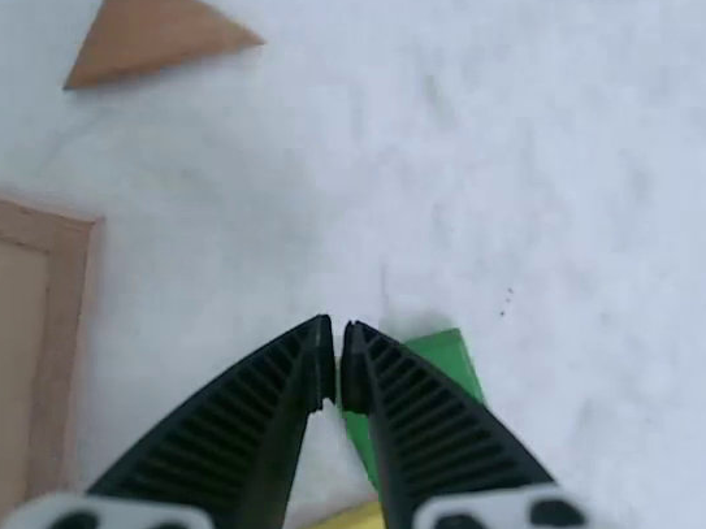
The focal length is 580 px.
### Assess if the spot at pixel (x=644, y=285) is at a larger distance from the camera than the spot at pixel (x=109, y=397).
No.

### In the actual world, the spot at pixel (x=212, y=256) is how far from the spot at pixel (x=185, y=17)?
Roughly 58 mm.

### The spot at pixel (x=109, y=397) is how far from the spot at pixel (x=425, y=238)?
Roughly 99 mm.

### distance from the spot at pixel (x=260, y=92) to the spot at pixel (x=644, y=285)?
Roughly 104 mm.

